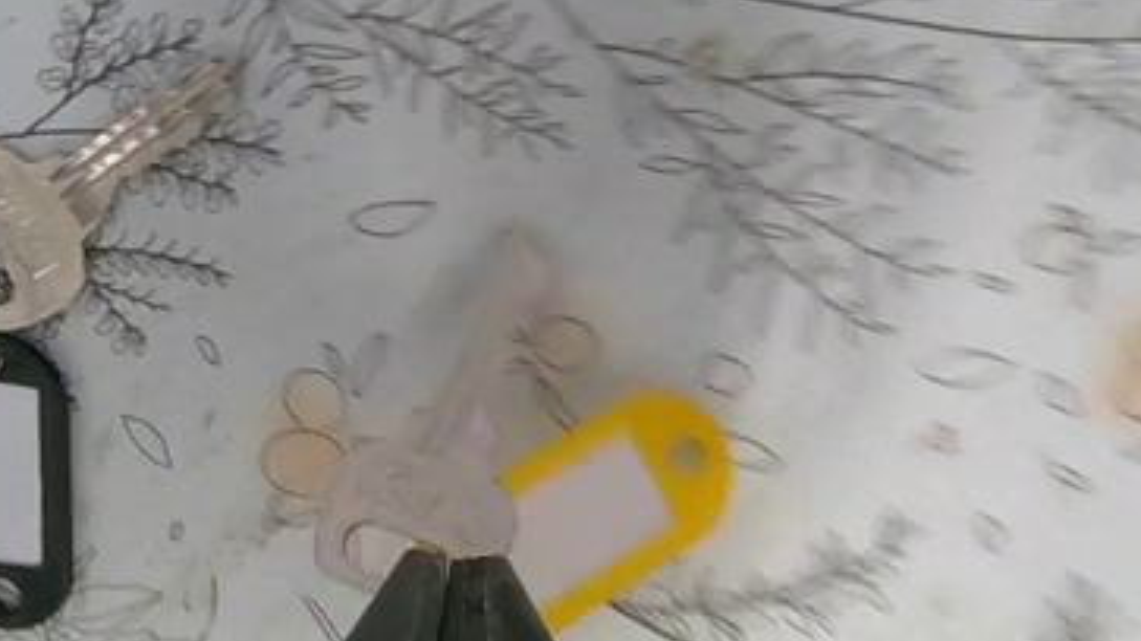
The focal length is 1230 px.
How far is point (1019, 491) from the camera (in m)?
0.17
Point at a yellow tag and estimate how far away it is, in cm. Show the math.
Position in the image: (633, 485)
Edges: (575, 432), (659, 565)
Apparent size = √((659 - 575)² + (565 - 432)²) = 157 px
Real size ≈ 2.2 cm
Depth = focal length · real size / apparent size = 1230 · 2.2 / 157 = 17.2 cm
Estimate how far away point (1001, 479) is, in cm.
16.6
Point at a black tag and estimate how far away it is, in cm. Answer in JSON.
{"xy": [17, 586], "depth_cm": 19.0}
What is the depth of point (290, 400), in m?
0.18
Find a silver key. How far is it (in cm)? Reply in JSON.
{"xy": [11, 218], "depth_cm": 17.3}
